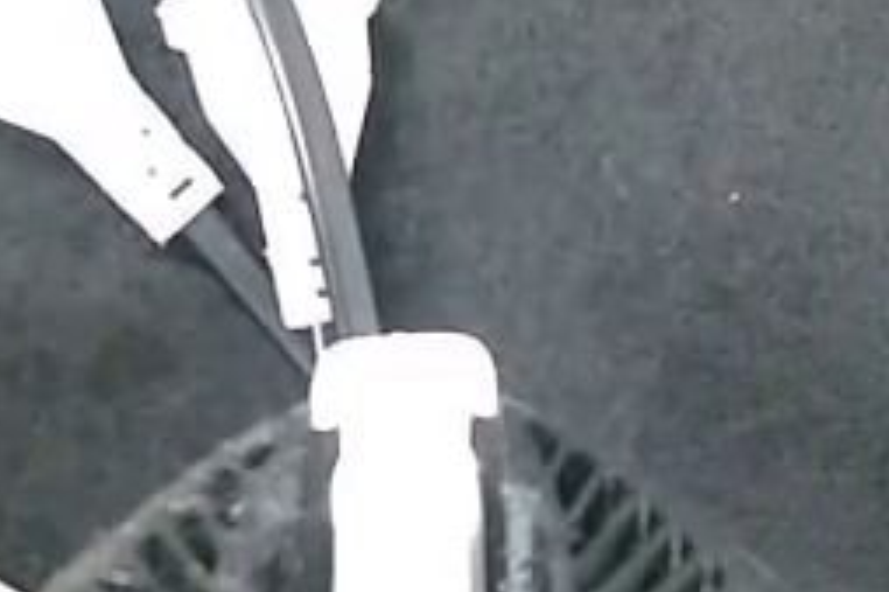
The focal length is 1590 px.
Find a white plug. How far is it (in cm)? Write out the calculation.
Position in the image: (407, 527)
Edges: (334, 528), (481, 528)
Span in pixels = 481 - 334 = 147 px
True span ≈ 1.1 cm
Depth = focal length · true span / span in pixels = 1590 · 1.1 / 147 = 11.9 cm
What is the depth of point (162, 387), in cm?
18.0
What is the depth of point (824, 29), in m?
0.19
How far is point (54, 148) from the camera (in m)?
0.18
